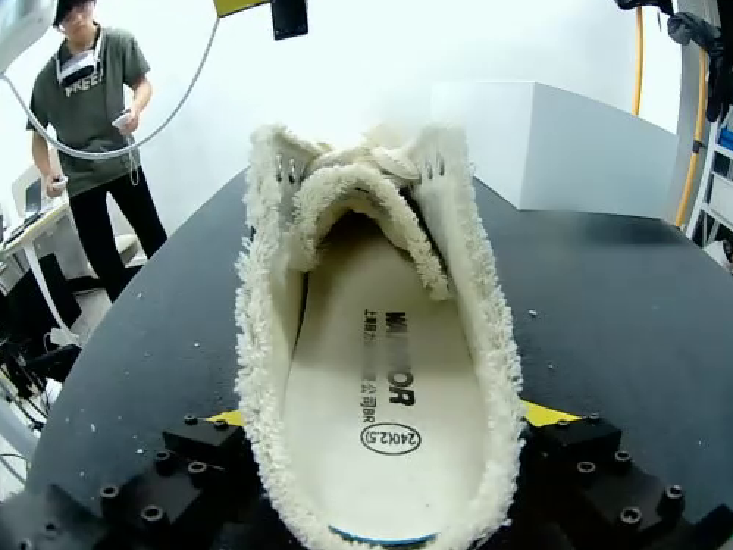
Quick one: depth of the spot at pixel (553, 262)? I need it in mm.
It's about 209 mm away.
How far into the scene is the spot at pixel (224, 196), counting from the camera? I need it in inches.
Approximately 15.8 in.
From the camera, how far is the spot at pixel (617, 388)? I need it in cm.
I'd say 10.9 cm.
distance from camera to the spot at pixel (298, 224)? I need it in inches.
About 4.3 in.
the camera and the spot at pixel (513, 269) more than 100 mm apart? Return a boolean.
True
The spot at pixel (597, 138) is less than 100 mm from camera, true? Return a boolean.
False
